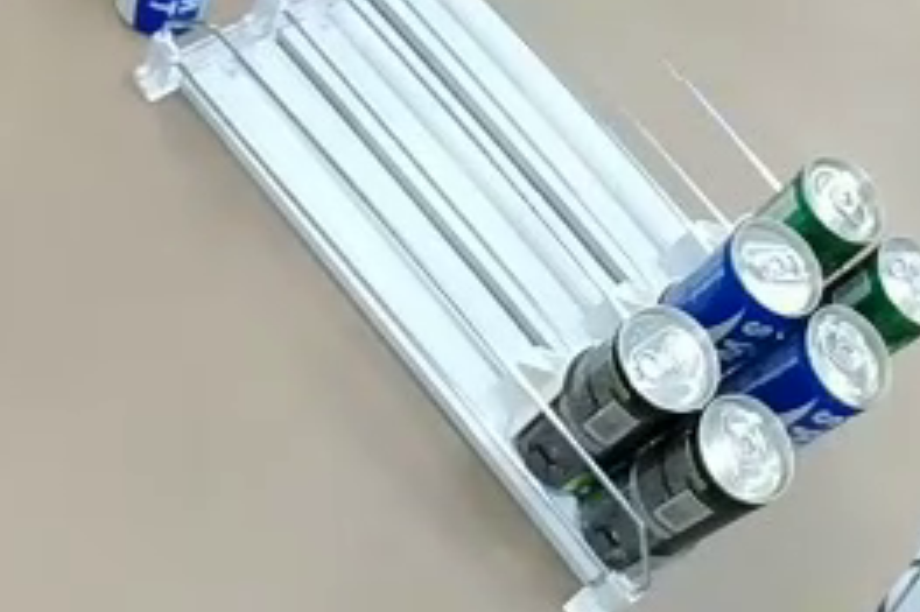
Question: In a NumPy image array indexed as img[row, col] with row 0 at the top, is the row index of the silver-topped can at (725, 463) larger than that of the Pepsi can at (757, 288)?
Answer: yes

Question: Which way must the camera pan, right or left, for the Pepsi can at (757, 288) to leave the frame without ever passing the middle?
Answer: left

